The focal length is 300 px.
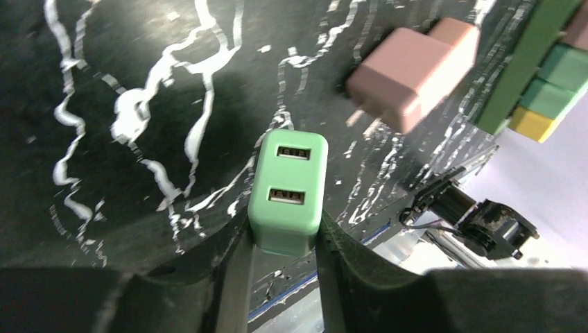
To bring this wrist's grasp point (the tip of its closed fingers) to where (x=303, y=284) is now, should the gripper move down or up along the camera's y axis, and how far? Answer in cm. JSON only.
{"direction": "down", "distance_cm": 12.4}

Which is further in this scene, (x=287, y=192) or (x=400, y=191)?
(x=400, y=191)

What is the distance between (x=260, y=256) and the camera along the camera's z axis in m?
0.243

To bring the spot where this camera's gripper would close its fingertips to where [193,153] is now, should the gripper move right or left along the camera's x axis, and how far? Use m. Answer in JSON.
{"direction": "left", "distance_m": 0.040}

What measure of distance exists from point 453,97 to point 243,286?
0.957ft

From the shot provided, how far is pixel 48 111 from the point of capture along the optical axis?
0.086 m

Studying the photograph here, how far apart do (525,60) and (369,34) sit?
0.303 m

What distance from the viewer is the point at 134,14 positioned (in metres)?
0.085

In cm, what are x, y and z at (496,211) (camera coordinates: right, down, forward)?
(34.0, 6.9, 48.4)

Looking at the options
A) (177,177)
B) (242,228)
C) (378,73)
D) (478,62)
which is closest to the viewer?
(242,228)

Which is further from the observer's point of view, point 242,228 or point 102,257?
point 102,257

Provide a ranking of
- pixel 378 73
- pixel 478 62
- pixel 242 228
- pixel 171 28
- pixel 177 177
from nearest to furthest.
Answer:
pixel 171 28, pixel 242 228, pixel 177 177, pixel 378 73, pixel 478 62

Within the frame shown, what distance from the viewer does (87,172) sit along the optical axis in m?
0.105

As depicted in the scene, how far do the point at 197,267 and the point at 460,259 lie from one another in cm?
82.5

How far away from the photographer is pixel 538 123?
381 mm

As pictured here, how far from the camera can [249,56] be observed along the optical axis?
119 mm

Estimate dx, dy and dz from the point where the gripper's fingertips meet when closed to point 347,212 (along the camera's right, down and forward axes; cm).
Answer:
(6.5, 2.8, 16.7)

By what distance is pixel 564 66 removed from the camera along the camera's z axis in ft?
1.090

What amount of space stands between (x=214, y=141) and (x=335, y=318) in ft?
0.285

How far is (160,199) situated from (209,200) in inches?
1.10

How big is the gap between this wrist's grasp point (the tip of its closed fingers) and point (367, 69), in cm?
8.6

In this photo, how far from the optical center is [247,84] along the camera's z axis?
0.417 ft

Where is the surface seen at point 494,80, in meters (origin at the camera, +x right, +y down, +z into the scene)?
(0.256, -0.110, 0.368)

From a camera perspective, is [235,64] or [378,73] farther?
[378,73]

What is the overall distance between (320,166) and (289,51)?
0.172ft

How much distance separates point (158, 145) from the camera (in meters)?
0.117

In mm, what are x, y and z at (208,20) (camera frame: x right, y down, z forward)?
(-27, -50, 100)
